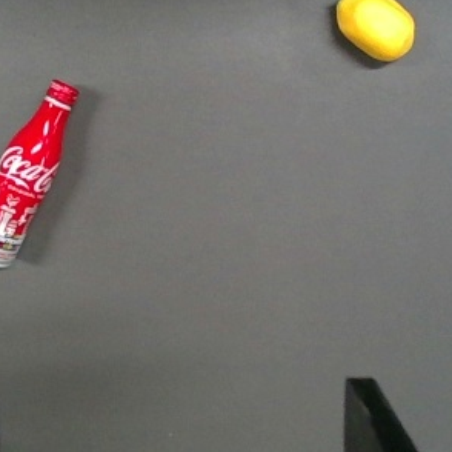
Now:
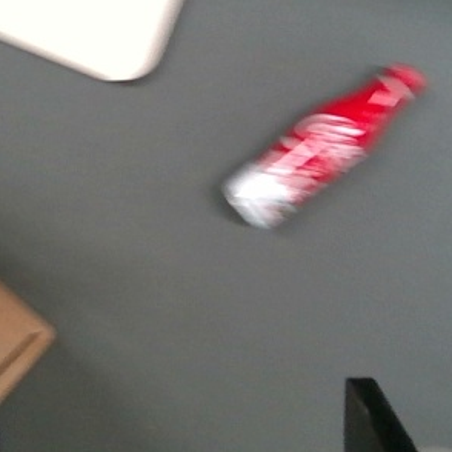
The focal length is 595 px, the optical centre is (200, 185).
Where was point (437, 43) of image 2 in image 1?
[82, 50]
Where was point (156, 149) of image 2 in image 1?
out of view
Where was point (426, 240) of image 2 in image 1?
[155, 215]
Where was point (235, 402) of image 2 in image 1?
[67, 425]
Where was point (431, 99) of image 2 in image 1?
[99, 96]
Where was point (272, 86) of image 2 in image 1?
out of view
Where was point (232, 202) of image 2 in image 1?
out of view
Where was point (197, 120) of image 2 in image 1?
out of view
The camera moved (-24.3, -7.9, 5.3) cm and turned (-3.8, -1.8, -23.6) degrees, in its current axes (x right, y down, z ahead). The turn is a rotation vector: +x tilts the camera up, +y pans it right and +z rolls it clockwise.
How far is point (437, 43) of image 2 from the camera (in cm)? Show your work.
Same point in image 1: (82, 50)
Lens distortion: small
With the camera's turn undone = (82, 50) rotated by (3.8, 1.8, 23.6) degrees = (172, -23)
Shift in x = 172 - 437 = -265 px
Pixels from centre = 172 - 200 = -28 px
Depth = (focal length * move right - pixels from centre * move ahead) / shift = (595 * (-24.3) - (-28) * 5.3) / (-265) = (-14458.5 - (-148.4)) / (-265) = -14310.1 / (-265) = 54.0 cm
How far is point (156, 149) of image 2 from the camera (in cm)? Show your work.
Same point in image 1: out of view, so can't triangulate
Depth ~ 56.7 cm
